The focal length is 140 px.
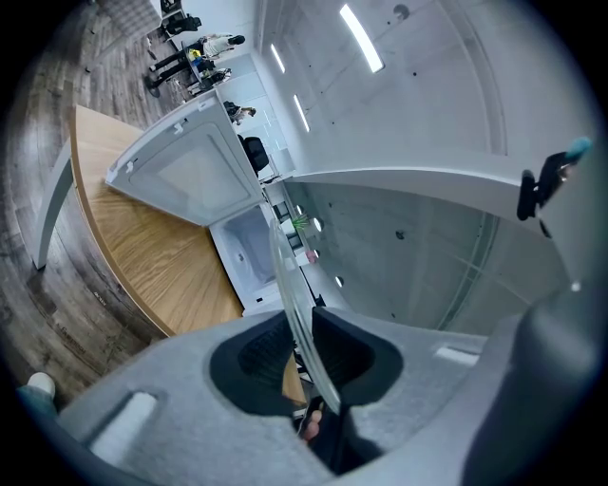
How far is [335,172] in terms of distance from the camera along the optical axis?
216.1cm

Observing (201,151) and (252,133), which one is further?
(252,133)

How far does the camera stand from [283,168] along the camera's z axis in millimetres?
4805

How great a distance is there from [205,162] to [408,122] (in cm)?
272.3

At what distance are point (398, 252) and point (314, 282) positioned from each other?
12.606 ft

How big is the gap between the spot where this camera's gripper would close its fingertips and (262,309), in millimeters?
400

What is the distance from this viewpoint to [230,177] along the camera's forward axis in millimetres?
312

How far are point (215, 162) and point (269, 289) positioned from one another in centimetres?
40.9

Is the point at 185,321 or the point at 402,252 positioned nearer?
the point at 185,321

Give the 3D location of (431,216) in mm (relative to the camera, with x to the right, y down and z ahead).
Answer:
(2228, -398, 1973)

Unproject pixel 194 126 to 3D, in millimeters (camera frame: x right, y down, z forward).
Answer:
(-169, -177, 155)

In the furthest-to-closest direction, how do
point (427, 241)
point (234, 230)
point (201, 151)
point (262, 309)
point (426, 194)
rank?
point (427, 241), point (426, 194), point (234, 230), point (262, 309), point (201, 151)

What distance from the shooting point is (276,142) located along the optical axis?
13.846 ft

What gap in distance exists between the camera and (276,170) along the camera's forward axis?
4755 millimetres

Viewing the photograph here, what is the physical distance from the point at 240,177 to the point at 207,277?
0.30 metres

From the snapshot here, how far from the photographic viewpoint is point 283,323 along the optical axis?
0.09 meters

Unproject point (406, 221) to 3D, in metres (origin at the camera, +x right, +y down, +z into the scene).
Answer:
(2.099, -0.371, 2.540)

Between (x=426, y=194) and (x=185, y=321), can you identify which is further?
(x=426, y=194)

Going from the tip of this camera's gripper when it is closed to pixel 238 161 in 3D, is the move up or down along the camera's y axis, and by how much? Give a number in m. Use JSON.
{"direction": "up", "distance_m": 0.225}

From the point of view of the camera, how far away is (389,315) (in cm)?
423.9

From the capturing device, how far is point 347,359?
0.07 m

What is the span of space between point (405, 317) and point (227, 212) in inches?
205.68

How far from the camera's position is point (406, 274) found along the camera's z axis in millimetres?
3064

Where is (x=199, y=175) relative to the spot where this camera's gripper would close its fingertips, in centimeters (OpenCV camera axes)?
(-23.3, -19.5, 14.8)

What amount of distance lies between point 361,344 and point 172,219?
469mm

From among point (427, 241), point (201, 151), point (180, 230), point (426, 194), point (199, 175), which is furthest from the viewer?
point (427, 241)

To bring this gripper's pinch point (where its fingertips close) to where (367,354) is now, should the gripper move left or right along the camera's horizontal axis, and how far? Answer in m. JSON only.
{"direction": "right", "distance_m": 0.022}
